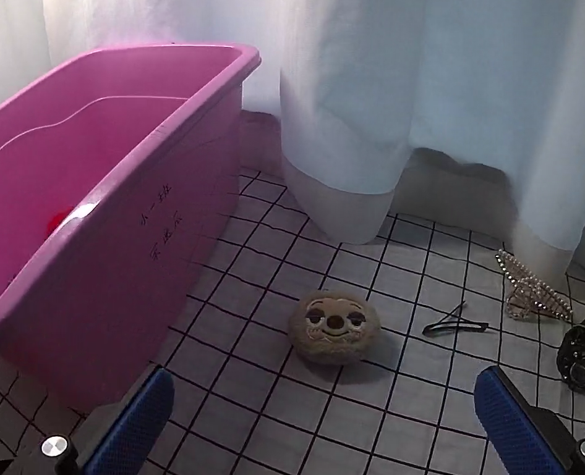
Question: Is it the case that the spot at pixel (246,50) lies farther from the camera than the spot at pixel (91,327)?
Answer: yep

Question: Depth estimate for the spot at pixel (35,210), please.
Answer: 36.8 cm

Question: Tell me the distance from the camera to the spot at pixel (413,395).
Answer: 29.1 cm

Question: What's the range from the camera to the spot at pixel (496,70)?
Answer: 31.5 cm

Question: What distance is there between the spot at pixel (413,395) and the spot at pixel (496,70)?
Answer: 32.5 cm

